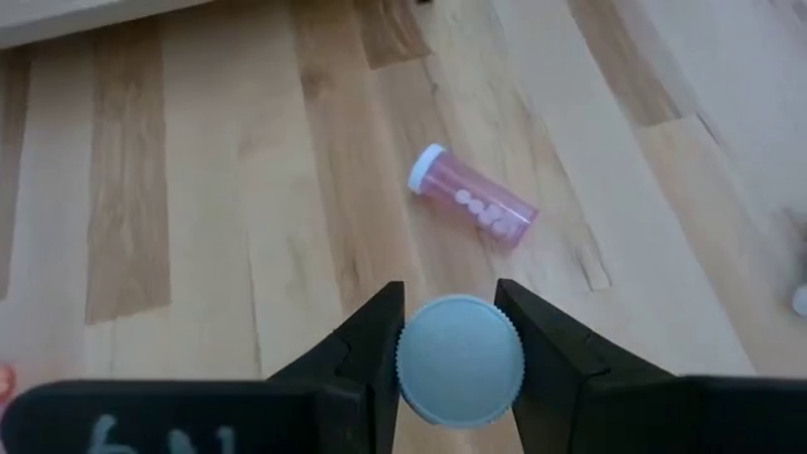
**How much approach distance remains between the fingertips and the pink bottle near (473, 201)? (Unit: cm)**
I'd say 10.3 cm.

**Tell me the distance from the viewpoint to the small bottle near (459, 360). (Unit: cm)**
Close to 8.0 cm.

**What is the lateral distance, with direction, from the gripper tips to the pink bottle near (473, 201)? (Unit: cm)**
Should be 2.1 cm to the right.

